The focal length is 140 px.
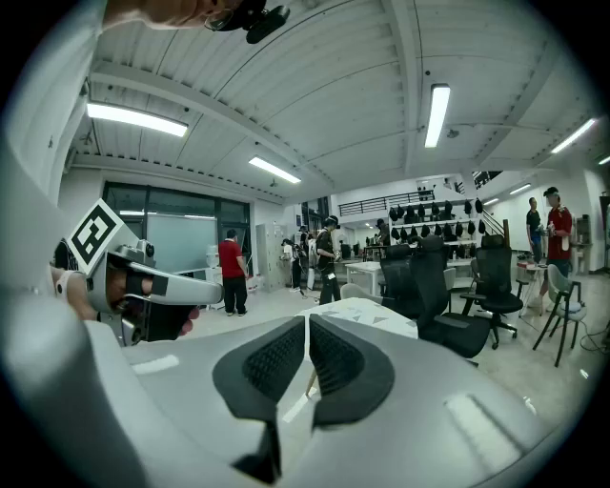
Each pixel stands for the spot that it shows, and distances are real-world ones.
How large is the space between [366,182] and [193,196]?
4.422 m

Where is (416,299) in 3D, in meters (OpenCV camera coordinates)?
(1.359, 0.699, 1.392)

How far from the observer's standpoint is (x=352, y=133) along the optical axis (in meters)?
1.948

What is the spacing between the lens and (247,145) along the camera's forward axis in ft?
6.675

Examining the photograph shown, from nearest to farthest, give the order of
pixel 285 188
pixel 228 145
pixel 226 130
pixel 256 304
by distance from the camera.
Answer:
pixel 226 130 → pixel 228 145 → pixel 256 304 → pixel 285 188

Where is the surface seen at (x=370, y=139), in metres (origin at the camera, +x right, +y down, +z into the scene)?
(1.148, -1.757, 2.044)

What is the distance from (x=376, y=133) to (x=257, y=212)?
11.375 ft

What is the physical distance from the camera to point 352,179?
11.925ft

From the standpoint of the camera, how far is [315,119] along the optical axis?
65.09 inches

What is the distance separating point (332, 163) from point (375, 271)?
2353 millimetres

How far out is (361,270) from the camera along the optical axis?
7.192 ft

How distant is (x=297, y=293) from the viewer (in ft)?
11.683

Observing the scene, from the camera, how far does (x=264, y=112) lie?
1453 mm

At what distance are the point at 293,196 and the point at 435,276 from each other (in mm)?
4279

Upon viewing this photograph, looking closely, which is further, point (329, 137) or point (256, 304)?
point (256, 304)

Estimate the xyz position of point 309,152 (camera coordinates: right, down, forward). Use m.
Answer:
(0.106, -1.666, 2.422)

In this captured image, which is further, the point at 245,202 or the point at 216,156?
the point at 245,202

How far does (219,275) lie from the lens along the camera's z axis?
2653 millimetres

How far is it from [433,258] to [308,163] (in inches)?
102.38

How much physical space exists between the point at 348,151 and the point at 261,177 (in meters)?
2.057

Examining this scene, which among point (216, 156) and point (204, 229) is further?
point (204, 229)

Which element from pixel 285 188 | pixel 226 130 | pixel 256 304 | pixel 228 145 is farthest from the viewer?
pixel 285 188

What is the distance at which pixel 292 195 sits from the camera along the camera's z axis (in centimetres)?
457.9
